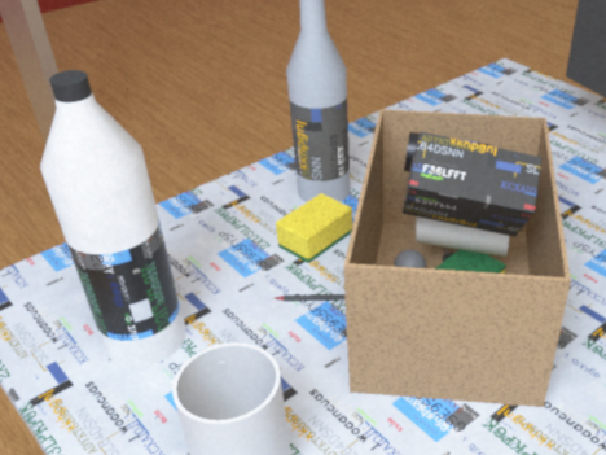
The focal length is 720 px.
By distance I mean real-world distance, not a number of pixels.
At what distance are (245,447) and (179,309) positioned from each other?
9.36 inches

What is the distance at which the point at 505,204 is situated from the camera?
698 millimetres

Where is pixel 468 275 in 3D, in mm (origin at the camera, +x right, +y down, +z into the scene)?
(145, 42, 615)

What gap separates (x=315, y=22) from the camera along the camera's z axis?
2.893ft

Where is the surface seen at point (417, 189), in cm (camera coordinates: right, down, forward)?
(11.5, -3.8, 71.1)

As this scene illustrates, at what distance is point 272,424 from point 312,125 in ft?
1.47

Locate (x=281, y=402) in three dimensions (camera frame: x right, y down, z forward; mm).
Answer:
(-18, 151, 620)

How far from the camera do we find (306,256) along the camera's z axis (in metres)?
0.91

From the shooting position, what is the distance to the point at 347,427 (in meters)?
0.70

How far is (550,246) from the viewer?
0.70 metres

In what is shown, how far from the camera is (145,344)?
77.4 cm

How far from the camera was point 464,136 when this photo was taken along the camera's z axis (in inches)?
34.04

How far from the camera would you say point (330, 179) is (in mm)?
989

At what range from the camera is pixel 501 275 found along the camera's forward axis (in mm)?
610

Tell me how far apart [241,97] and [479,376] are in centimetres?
208.8
